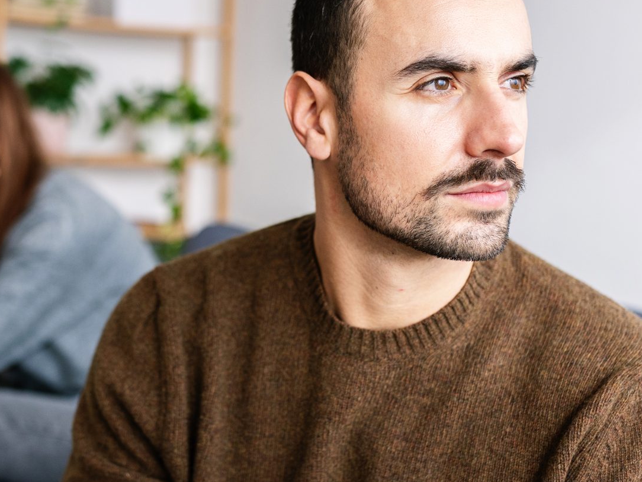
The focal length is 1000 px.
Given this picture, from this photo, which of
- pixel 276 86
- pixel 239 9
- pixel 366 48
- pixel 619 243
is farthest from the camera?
pixel 239 9

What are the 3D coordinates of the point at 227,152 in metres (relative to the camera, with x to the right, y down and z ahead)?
(-0.31, -0.29, 3.29)

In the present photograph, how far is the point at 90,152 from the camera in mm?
3340

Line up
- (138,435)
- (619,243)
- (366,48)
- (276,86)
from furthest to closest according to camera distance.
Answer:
(276,86) > (619,243) > (138,435) > (366,48)

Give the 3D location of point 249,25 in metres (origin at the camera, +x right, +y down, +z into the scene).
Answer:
(-0.24, -0.72, 3.36)

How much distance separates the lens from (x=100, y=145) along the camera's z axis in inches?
132

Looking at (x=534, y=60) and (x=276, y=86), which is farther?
(x=276, y=86)

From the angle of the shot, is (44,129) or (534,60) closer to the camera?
(534,60)

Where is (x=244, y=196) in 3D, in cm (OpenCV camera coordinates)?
(-25, -14, 323)

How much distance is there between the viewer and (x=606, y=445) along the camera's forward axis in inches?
36.4

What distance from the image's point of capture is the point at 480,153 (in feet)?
3.05

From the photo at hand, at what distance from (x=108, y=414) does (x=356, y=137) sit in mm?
438

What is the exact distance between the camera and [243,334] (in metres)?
1.12

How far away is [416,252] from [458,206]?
9 cm

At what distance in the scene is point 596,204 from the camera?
5.44 ft

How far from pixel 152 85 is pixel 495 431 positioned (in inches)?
105

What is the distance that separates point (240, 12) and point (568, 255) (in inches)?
80.6

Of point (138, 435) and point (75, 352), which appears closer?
point (138, 435)

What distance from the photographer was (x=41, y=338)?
1.91 meters

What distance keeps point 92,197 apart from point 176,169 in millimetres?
1189

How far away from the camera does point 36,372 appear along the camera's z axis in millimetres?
1967

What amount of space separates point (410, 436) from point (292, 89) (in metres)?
0.38

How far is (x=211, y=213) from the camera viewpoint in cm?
356
